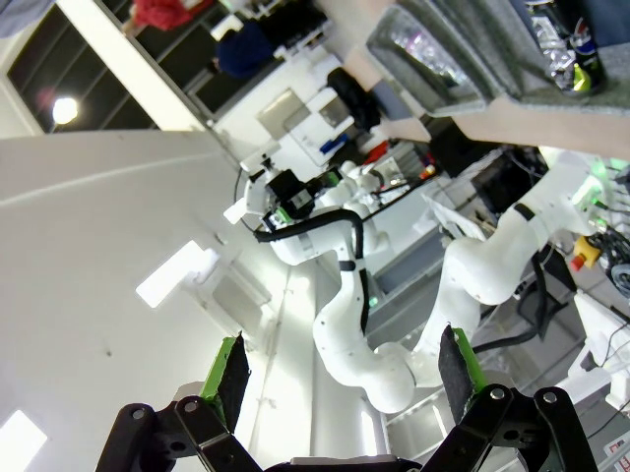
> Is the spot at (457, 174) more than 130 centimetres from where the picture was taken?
yep
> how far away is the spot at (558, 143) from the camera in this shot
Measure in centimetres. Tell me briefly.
Along the camera's viewing axis, the spot at (558, 143) is 45.8 centimetres out.
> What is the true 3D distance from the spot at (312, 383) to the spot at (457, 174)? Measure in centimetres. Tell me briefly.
Between the spot at (312, 383) and the spot at (457, 174), the distance is 220.8 centimetres.
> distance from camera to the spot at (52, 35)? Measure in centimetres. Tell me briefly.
Measured from the camera, the spot at (52, 35) is 467.1 centimetres away.
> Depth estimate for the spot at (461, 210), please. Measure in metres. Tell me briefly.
Along the camera's viewing axis, the spot at (461, 210) is 2.867 metres out.
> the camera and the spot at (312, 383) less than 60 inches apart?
nope
